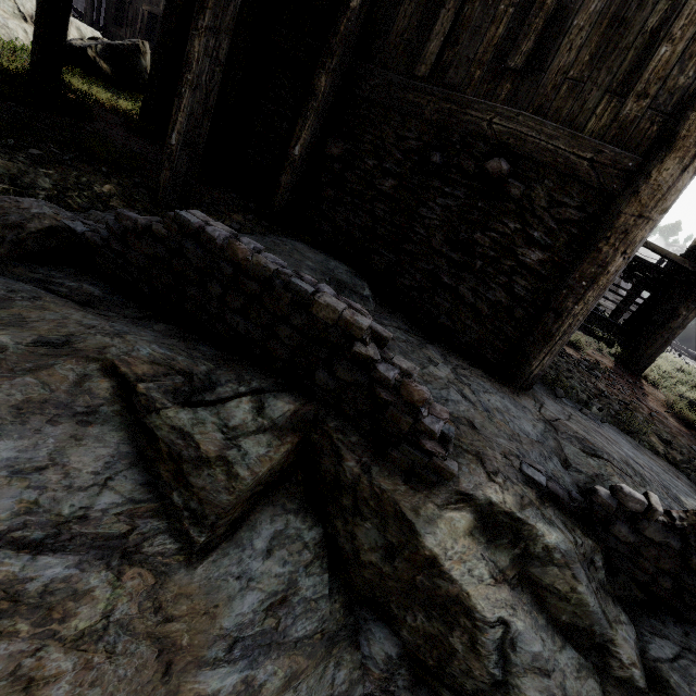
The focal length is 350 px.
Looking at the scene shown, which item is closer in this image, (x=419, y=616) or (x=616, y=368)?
(x=419, y=616)

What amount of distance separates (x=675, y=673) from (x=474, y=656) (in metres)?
1.58

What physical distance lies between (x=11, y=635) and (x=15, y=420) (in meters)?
0.97

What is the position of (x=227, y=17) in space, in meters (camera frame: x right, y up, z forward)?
(-1.42, 3.89, 4.11)

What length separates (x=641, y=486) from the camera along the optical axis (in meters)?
3.84

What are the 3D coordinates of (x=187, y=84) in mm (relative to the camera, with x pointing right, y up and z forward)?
(-1984, 3262, 4305)

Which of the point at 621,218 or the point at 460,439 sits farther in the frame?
the point at 621,218

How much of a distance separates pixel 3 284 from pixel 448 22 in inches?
231

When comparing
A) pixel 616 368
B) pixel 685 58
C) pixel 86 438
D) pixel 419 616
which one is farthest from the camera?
pixel 616 368

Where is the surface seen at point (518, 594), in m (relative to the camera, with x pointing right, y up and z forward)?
(1.27, -1.84, 2.61)

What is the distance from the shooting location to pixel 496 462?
3.11 metres

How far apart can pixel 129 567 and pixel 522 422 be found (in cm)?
387

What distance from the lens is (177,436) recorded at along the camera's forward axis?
212 cm

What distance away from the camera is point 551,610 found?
269 cm

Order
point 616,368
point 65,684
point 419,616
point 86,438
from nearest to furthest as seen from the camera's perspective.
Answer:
1. point 65,684
2. point 86,438
3. point 419,616
4. point 616,368

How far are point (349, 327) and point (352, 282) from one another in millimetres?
2957

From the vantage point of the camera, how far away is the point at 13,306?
92.4 inches

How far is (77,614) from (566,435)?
461cm

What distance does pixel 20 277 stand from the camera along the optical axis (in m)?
2.88

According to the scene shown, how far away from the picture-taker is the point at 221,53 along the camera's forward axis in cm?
428

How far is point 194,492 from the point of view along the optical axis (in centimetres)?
211

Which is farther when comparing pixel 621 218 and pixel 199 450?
pixel 621 218

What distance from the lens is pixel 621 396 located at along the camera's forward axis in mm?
6164
